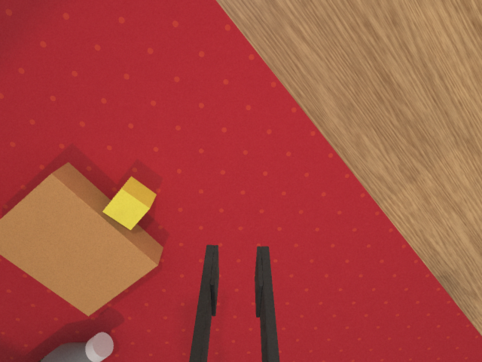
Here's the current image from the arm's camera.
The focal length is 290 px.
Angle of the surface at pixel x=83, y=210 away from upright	90 deg
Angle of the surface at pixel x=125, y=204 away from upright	90 deg
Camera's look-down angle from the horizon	67 deg
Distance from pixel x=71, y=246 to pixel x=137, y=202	0.087 m
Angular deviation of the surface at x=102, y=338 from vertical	0 deg
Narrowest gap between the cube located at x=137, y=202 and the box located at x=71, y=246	0.004 m
